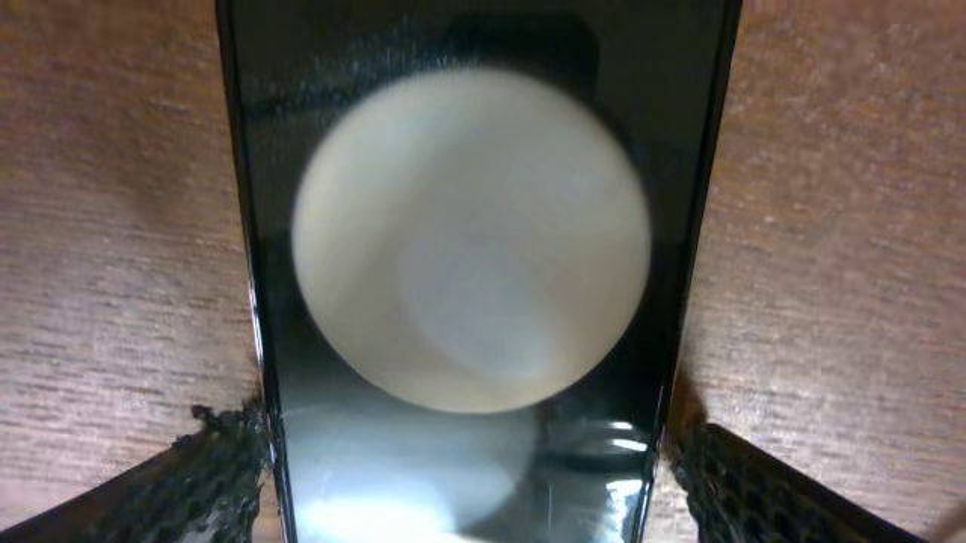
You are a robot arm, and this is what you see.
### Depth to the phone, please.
about 8 centimeters

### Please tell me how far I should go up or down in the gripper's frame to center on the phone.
4 centimeters up

